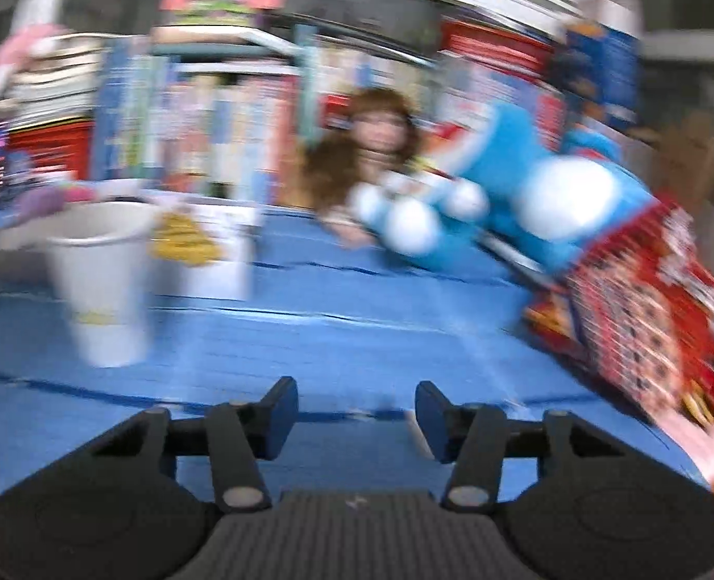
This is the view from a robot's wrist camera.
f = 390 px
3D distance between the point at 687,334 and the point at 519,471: 17.9 centimetres.
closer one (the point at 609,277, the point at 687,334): The point at 687,334.
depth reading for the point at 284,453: 17.9 centimetres.
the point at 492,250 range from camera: 52.9 centimetres.
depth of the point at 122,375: 20.2 centimetres.
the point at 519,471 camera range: 18.3 centimetres.
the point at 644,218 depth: 30.2 centimetres.
